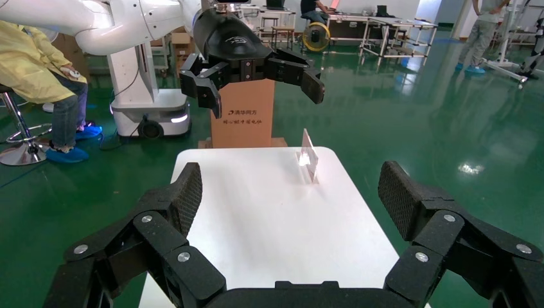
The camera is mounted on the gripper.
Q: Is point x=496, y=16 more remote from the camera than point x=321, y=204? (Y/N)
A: Y
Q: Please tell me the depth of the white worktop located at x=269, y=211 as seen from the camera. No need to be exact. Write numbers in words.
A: Seventy-one centimetres
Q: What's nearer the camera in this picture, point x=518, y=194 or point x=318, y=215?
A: Point x=318, y=215
